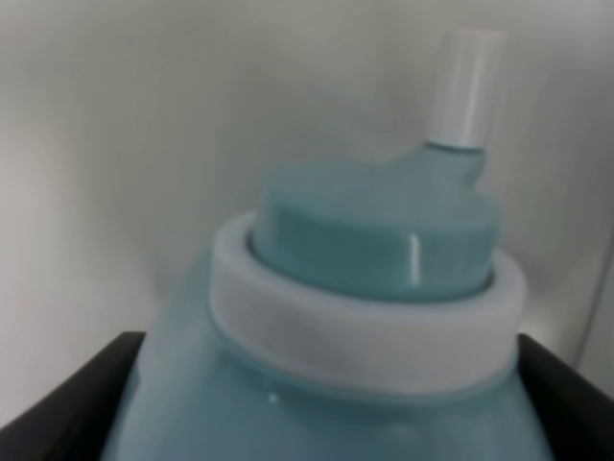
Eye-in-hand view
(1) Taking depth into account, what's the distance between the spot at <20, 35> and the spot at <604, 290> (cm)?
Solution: 14
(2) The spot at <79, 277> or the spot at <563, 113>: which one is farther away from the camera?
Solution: spot at <79, 277>
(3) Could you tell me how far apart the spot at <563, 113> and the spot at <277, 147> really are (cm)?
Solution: 6
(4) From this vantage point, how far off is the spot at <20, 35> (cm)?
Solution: 13
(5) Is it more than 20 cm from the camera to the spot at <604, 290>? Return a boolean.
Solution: False
